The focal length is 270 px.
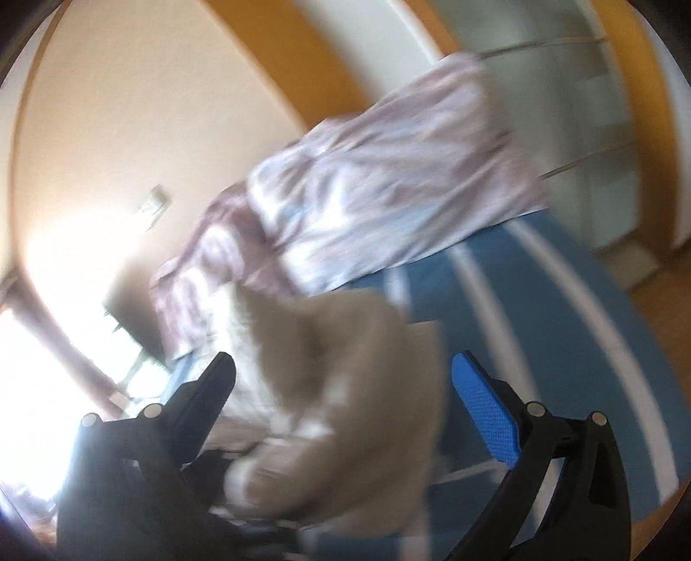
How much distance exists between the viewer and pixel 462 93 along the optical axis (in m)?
0.357

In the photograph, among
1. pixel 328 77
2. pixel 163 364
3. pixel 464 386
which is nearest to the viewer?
pixel 464 386

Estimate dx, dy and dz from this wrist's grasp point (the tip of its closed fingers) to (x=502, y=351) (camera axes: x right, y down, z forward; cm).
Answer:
(18.6, 4.5, 13.7)

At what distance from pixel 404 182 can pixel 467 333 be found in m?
0.268

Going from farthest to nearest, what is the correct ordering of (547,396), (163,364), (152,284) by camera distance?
1. (163,364)
2. (152,284)
3. (547,396)

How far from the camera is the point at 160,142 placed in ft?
1.861

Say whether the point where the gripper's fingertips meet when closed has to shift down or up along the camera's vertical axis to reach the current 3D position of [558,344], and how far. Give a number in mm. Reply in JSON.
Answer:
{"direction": "down", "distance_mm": 34}

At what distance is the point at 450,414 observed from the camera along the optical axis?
0.812 feet

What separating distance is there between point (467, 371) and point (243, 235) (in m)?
0.594

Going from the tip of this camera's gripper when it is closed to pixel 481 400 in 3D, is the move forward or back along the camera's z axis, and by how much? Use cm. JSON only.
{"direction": "back", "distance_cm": 5.0}

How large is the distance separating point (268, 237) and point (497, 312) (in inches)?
20.46

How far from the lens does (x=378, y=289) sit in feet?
1.631

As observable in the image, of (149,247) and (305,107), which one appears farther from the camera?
(149,247)

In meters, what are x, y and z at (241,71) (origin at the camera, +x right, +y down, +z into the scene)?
(-0.247, -0.506, 0.450)

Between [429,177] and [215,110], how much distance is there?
55.2cm

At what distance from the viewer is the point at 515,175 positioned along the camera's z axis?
0.380 m

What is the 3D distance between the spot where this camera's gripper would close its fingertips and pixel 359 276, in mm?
414

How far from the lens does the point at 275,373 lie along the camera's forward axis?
183 mm

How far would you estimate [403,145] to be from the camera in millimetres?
406

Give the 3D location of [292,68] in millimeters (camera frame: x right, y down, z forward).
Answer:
(-114, -473, 436)

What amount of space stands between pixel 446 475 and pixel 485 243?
0.380 meters

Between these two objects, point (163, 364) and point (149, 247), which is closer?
point (149, 247)

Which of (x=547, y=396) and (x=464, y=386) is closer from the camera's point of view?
(x=464, y=386)

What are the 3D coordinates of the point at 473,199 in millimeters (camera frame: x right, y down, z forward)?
(228, -146, 412)

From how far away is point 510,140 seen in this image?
381 mm

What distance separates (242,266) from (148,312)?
86.5cm

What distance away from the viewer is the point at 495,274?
35.9cm
